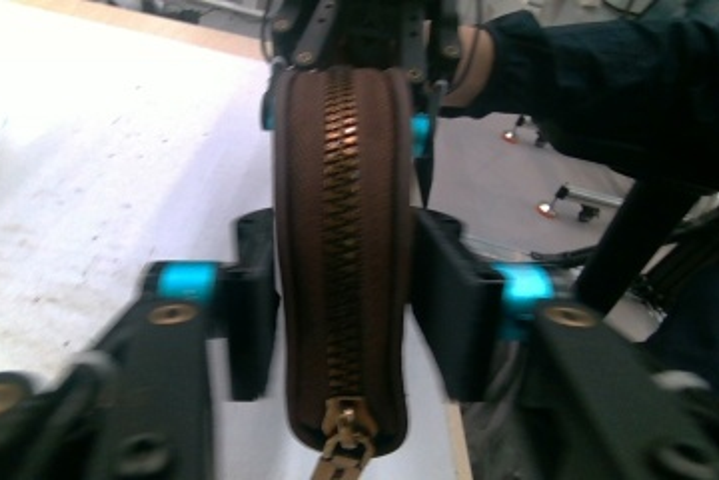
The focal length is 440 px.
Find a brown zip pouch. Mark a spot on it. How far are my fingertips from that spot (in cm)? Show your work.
Where the fingertips would meet: at (342, 268), depth ~ 11.4 cm
Brown zip pouch: at (342, 147), depth ~ 8.7 cm
Ahead = object depth - fingertip depth = 8.7 - 11.4 = -2.7 cm
Right of the fingertips ~ -0.2 cm
Down from the fingertips ~ -2.6 cm
Distance = sqrt(ahead**2 + right**2 + down**2) = sqrt((-2.7)**2 + (-0.2)**2 + (-2.6)**2) = 3.8 cm
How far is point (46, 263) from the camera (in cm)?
22.6
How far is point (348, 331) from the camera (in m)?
0.090
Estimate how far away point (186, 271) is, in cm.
8.7
